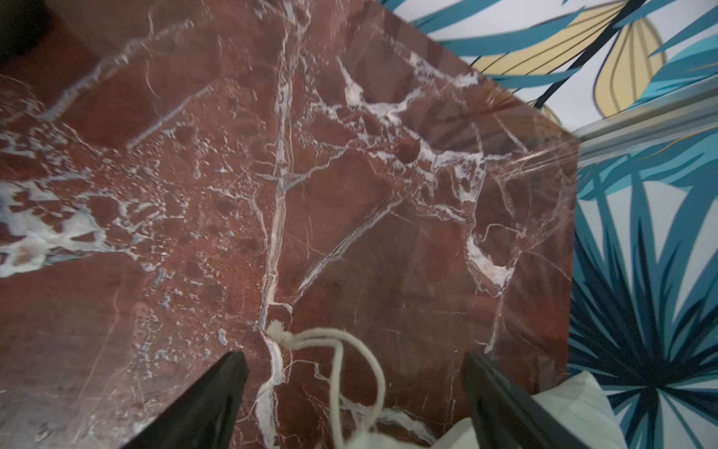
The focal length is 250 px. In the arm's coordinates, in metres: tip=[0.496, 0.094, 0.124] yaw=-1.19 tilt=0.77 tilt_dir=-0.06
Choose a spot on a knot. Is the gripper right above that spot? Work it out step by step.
Knot: pixel (278, 332)
Spot straight below the gripper: (303, 323)
Offset right in the picture ≈ -0.018 m
Offset up in the picture ≈ -0.006 m
Picture right, in the arm's axes = (cos(yaw), sin(yaw)) = (cos(-1.19), sin(-1.19)) = (0.372, -0.928)
Picture up, in the arm's axes = (-sin(yaw), cos(yaw)) = (0.928, 0.372)
Move = offset right × picture right + offset up × picture up = -0.018 × (0.372, -0.928) + (-0.006) × (0.928, 0.372) = (-0.012, 0.014) m
Target = tip + move = (0.496, 0.094) + (-0.012, 0.014) = (0.484, 0.108) m
Distance to move = √((-0.012)² + 0.014²) = 0.018 m
Lined up (within 0.02 m)? 0.018 < 0.02, so yes
